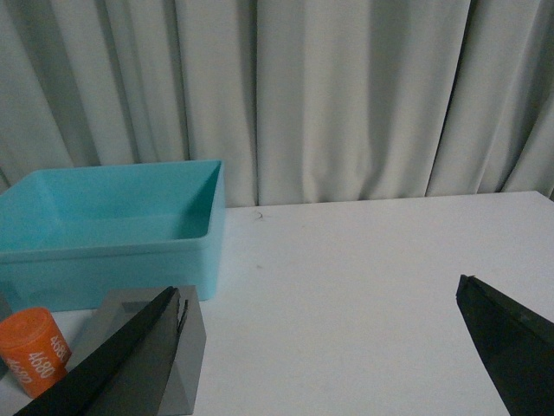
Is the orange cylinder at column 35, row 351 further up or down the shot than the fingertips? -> Down
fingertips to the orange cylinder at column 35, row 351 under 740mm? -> Yes
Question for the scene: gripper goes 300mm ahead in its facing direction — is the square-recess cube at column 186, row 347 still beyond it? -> No
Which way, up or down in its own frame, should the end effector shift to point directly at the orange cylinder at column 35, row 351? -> Down
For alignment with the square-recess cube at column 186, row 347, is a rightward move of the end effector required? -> No
